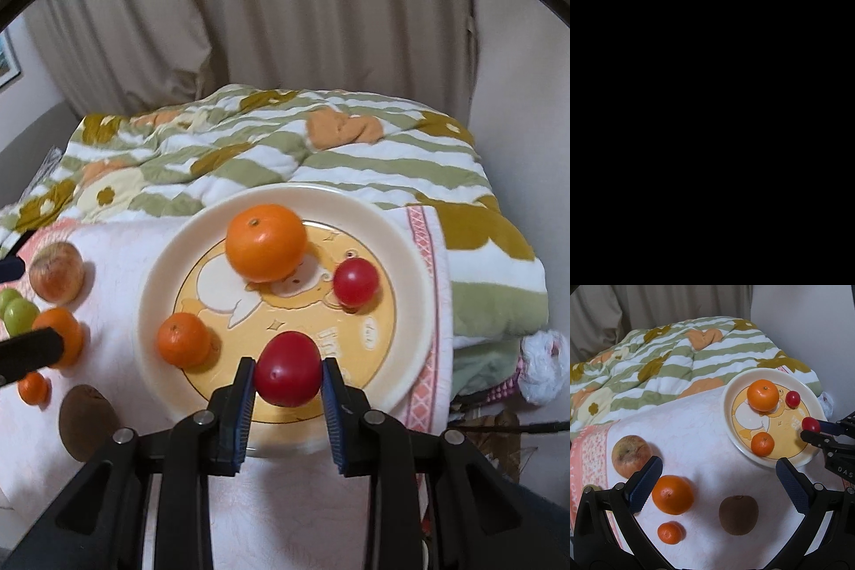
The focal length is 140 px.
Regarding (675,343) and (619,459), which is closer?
(619,459)

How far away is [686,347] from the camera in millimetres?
579

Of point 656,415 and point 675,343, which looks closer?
point 656,415

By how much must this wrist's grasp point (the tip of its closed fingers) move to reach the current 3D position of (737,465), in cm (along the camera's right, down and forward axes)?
(3.2, 3.4, 7.3)

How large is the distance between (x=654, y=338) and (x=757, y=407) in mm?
941

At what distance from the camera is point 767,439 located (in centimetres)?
18.2

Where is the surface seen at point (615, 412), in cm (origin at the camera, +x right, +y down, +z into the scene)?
(-44.1, -5.9, 49.0)

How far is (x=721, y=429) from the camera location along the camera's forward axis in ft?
0.766

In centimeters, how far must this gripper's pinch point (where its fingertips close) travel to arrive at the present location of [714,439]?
9.4

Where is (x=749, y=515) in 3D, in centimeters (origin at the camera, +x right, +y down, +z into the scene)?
(4.4, 11.2, 13.9)

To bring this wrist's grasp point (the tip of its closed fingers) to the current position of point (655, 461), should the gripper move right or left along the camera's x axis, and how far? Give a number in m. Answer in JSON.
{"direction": "left", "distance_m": 0.053}

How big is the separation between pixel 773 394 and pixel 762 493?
0.160 m

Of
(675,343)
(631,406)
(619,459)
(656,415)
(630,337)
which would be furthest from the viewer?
(630,337)

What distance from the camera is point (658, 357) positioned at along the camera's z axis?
618mm

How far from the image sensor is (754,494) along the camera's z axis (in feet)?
0.598

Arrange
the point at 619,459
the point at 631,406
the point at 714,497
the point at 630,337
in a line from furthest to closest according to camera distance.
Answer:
the point at 630,337 → the point at 631,406 → the point at 714,497 → the point at 619,459

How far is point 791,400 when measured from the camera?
0.222 meters

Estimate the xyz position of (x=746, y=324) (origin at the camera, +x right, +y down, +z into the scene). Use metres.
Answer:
(0.238, -0.736, 0.741)

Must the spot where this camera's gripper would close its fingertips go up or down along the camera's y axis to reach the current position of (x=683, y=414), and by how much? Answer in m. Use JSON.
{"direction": "up", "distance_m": 0.051}

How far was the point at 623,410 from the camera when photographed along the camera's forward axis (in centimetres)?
48.2

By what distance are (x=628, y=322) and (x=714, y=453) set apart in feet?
4.301

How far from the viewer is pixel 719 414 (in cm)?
24.6

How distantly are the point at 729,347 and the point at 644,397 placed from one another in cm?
50.2

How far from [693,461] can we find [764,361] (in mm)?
515

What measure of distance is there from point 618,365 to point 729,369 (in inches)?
25.58

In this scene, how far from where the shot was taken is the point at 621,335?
2.532 feet
